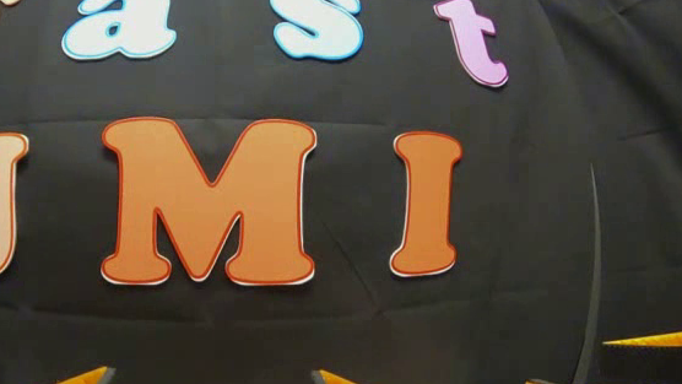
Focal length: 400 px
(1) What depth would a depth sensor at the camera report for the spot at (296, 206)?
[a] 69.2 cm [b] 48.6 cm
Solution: a
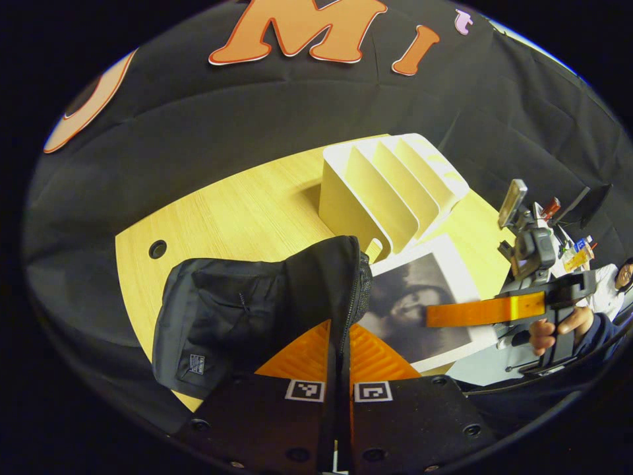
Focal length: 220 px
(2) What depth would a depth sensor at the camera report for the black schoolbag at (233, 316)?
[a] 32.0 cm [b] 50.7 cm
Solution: a
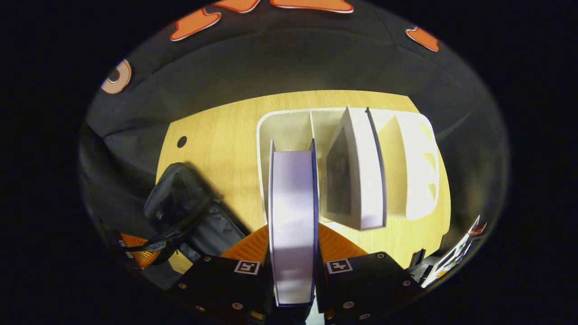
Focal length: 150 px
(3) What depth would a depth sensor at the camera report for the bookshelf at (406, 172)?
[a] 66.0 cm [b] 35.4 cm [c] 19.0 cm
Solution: c
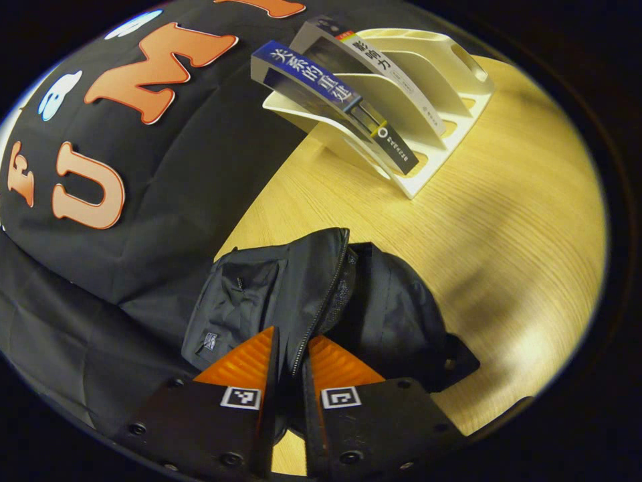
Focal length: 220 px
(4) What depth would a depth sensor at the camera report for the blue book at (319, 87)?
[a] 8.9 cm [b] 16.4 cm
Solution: b
